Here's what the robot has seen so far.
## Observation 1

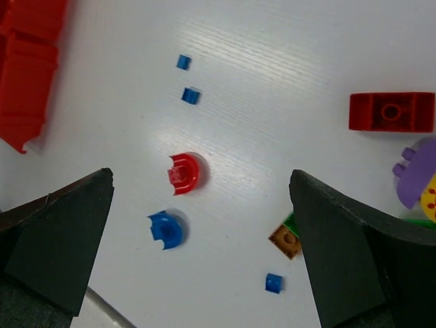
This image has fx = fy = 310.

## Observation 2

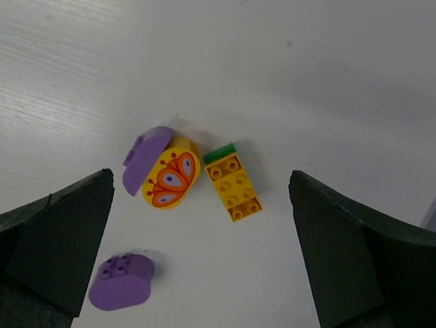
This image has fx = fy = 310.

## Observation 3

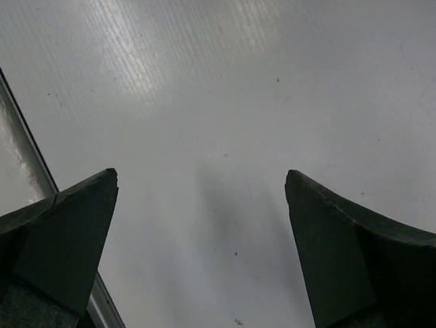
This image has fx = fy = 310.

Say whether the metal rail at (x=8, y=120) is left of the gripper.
Yes
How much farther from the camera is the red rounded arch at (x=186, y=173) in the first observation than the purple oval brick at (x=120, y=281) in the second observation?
6.4 centimeters
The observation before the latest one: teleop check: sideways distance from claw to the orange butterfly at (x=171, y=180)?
3.0 centimeters left
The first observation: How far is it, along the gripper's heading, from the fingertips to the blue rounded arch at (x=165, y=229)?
7.7 centimeters
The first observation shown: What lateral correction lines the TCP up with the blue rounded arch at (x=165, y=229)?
5.2 centimeters left
